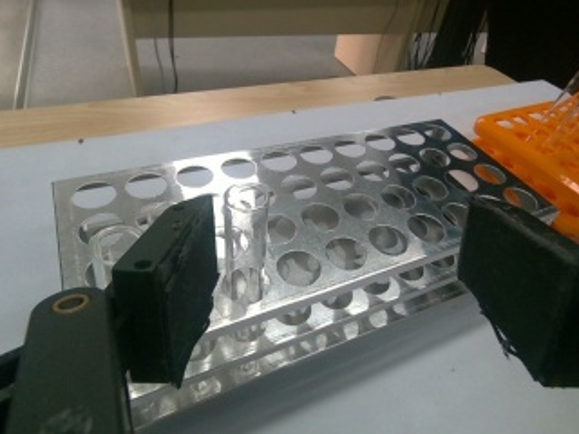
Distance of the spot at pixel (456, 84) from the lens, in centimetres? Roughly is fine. 55 cm from the camera.
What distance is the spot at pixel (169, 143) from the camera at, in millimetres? 344 mm or so.
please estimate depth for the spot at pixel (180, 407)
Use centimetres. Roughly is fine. The depth is 18 cm.
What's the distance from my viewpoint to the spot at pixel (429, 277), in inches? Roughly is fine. Its depth is about 8 in.
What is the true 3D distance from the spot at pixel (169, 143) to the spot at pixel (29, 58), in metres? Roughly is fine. Roughly 2.08 m.
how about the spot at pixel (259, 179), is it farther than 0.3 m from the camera No
